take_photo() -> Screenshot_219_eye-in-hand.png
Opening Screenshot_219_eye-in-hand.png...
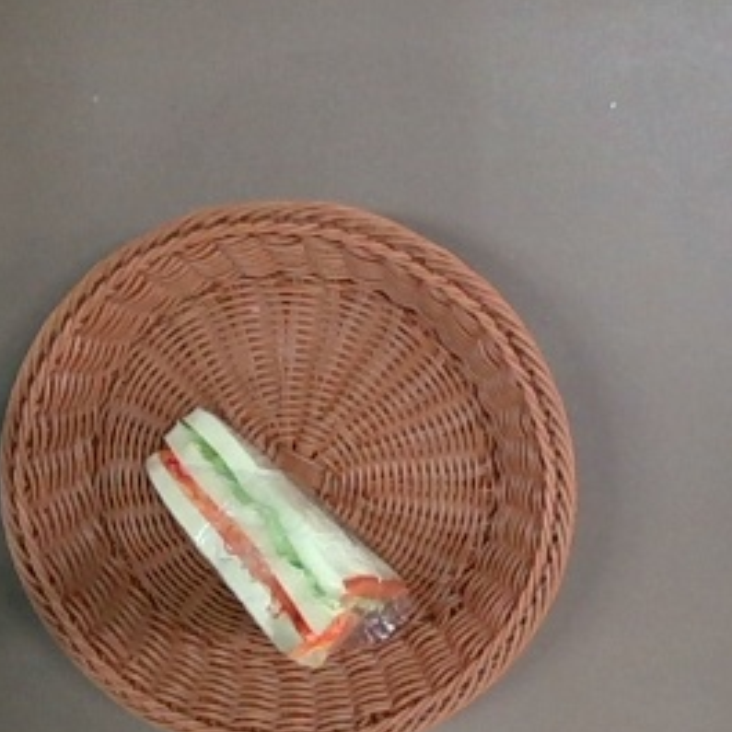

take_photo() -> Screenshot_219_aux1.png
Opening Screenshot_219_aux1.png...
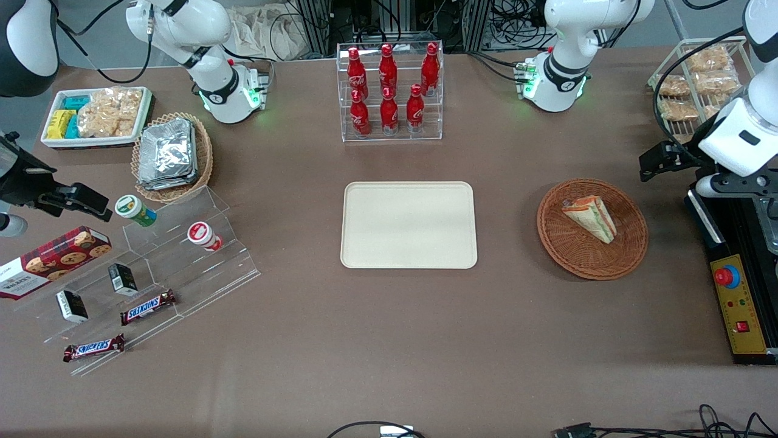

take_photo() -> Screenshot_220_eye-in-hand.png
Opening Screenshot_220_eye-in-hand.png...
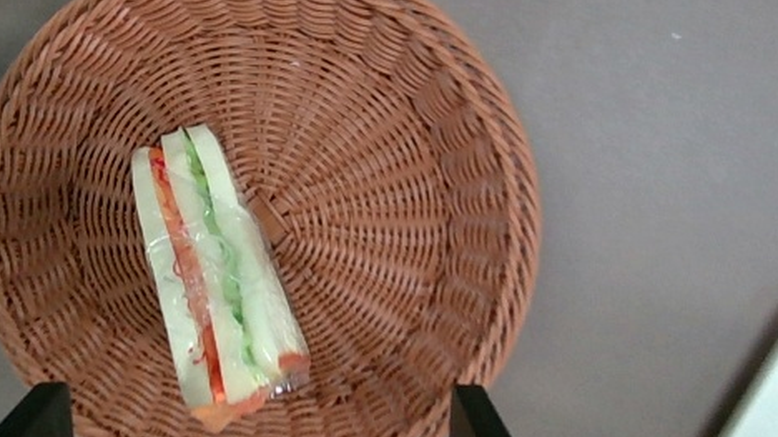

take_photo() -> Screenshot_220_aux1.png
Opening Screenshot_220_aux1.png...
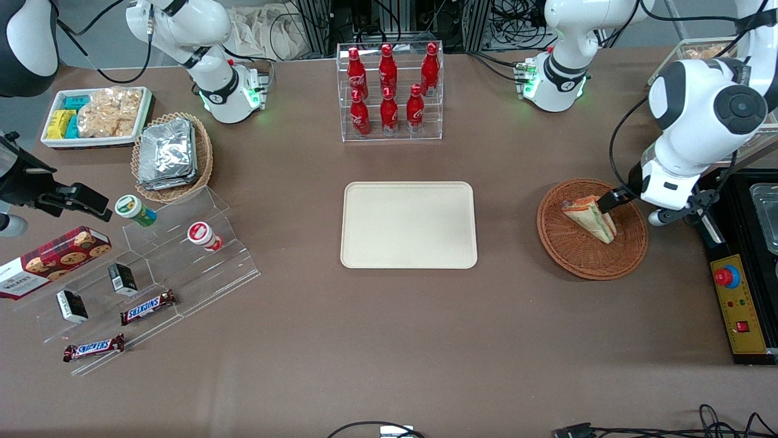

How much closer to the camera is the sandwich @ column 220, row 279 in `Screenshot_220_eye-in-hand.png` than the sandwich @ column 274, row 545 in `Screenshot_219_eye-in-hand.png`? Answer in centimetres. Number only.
21.4
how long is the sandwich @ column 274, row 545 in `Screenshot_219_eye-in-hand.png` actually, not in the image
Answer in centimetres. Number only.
15.4
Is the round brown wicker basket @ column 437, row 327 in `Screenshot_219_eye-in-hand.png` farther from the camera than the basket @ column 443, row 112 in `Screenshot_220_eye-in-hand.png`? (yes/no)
yes
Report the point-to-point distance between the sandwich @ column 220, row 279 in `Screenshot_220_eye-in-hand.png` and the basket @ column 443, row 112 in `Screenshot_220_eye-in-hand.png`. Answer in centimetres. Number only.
14.3
